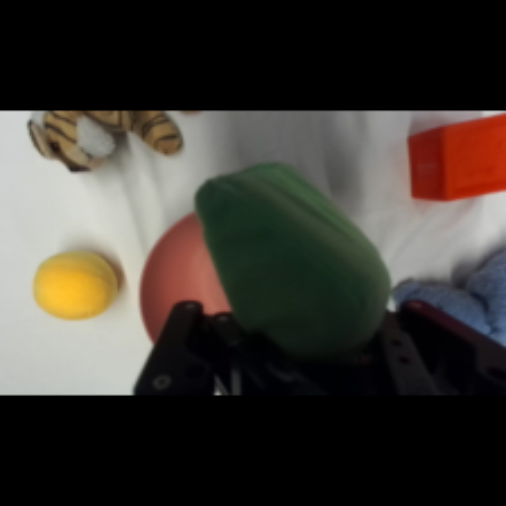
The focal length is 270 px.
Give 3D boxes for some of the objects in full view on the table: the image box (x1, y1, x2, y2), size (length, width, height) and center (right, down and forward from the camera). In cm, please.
1. yellow ball: [34, 251, 117, 321]; [5.7, 5.4, 6.0]; [-15.7, 2.6, 25.8] cm

